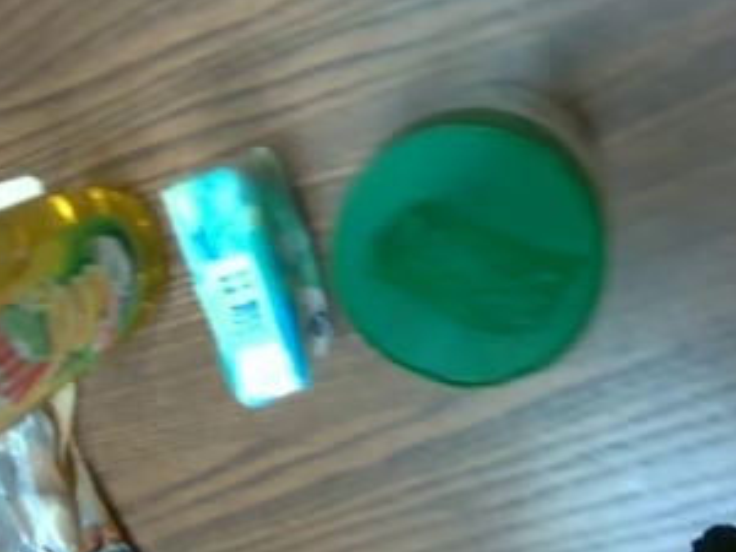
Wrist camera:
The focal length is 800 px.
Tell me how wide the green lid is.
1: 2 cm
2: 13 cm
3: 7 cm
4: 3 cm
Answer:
3: 7 cm
